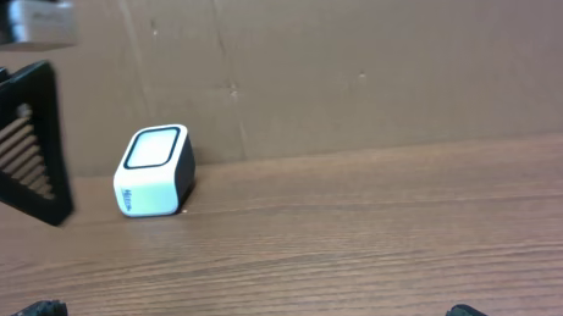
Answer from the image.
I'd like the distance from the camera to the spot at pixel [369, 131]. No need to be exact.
Estimated at 61 cm.

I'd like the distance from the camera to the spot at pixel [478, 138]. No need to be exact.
Estimated at 59 cm.

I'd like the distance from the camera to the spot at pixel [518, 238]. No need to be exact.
Estimated at 38 cm.

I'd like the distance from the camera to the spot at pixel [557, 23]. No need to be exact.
Estimated at 53 cm.

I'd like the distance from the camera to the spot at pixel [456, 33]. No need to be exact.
Estimated at 54 cm.

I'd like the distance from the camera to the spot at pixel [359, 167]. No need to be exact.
Estimated at 57 cm.

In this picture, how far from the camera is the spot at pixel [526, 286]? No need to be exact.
Roughly 33 cm from the viewpoint.

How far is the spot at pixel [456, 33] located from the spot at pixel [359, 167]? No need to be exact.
About 22 cm.

